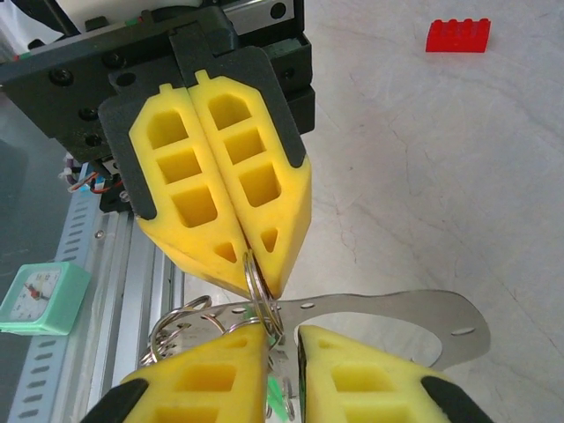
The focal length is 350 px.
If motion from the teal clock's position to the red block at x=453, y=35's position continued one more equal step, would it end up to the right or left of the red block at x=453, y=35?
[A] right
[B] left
[A] right
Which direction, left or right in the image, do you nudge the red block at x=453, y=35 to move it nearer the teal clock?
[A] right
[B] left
[B] left
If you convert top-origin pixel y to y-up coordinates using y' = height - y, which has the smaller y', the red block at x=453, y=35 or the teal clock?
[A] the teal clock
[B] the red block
[A] the teal clock
